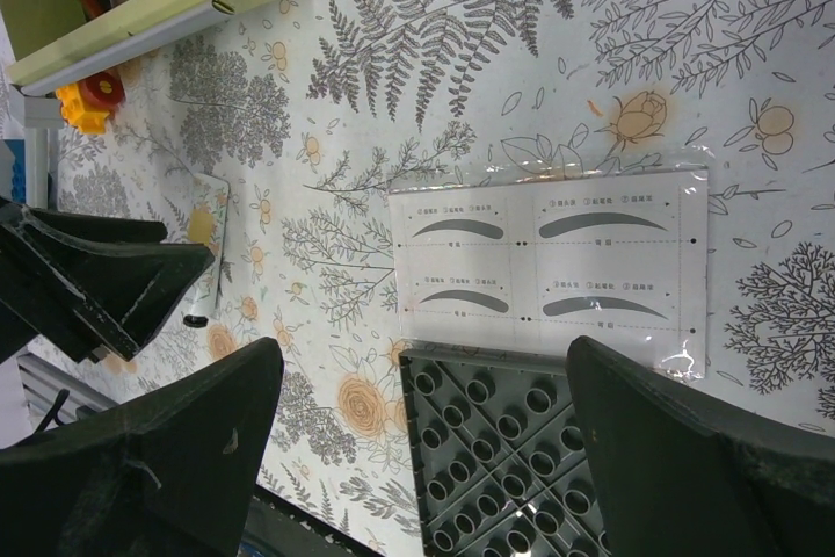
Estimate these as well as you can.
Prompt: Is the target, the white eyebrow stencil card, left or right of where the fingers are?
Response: Right

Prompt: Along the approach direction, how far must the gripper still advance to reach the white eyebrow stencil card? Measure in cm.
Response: 7.3 cm

